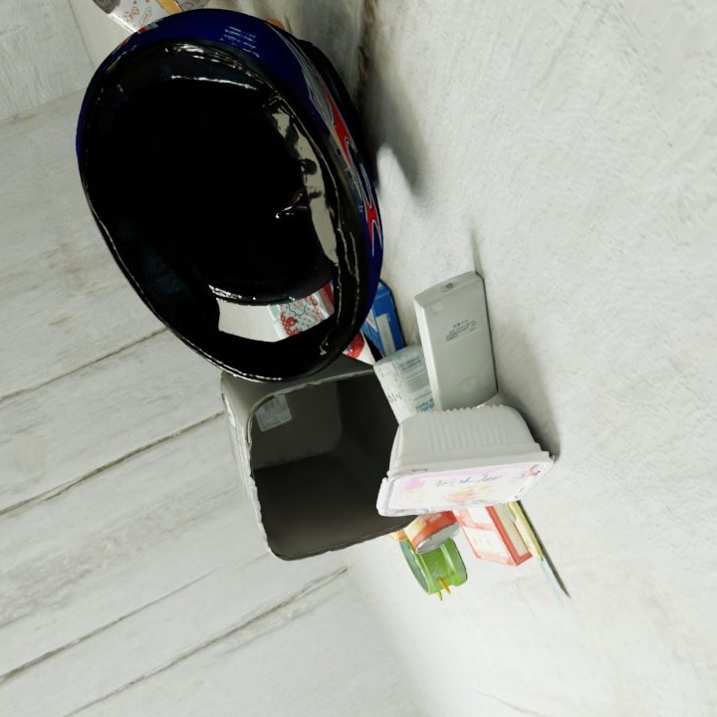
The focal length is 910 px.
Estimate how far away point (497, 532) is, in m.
0.967
